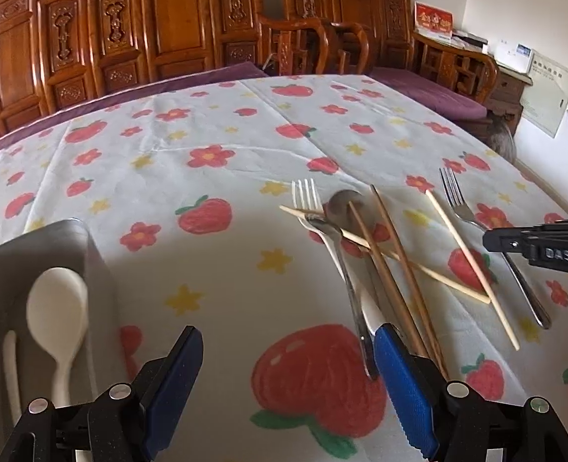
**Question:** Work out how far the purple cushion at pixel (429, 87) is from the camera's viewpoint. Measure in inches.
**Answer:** 40.9 in or so.

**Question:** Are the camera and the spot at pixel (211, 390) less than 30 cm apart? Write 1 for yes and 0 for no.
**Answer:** 1

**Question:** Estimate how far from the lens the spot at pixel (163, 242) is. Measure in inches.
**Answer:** Roughly 9.4 in from the viewpoint.

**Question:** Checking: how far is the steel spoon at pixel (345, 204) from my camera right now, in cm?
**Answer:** Its depth is about 26.0 cm.

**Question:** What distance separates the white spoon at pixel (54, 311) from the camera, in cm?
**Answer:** Roughly 15.4 cm.

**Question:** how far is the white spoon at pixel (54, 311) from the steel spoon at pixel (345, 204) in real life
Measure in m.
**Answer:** ~0.241 m

